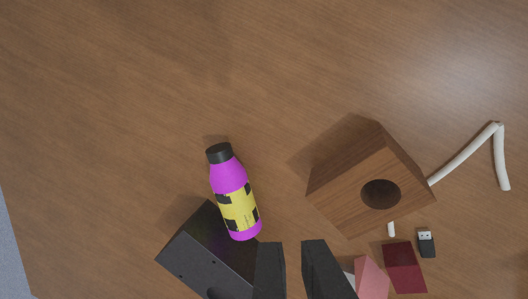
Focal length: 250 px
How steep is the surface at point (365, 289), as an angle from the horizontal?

72 deg

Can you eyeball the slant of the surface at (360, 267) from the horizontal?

89 deg

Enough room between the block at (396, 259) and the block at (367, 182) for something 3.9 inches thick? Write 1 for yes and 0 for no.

0

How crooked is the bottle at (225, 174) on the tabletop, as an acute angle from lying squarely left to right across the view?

76 deg

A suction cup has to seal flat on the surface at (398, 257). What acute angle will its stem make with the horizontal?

0 deg

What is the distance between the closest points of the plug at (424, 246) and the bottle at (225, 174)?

7.1 inches

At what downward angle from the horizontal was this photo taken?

58 deg

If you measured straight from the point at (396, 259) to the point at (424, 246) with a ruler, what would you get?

1.4 inches

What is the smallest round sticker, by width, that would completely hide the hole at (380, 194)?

1.3 inches

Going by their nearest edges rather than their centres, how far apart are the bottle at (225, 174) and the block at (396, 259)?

5.8 inches

